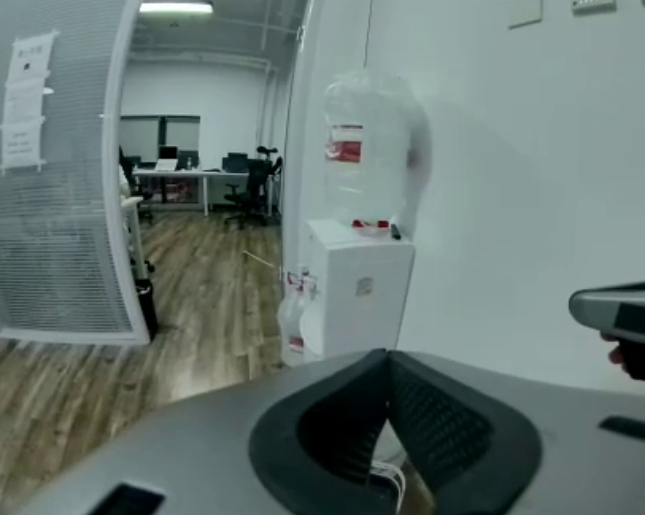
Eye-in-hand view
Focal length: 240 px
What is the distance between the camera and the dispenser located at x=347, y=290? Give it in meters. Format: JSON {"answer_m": 0.682}
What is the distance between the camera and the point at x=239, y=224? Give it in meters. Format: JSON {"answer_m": 3.816}
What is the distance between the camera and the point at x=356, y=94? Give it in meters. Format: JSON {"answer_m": 0.517}
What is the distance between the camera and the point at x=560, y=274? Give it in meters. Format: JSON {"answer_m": 0.292}
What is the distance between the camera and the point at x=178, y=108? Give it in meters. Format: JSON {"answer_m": 3.731}
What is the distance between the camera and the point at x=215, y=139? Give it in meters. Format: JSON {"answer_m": 4.080}
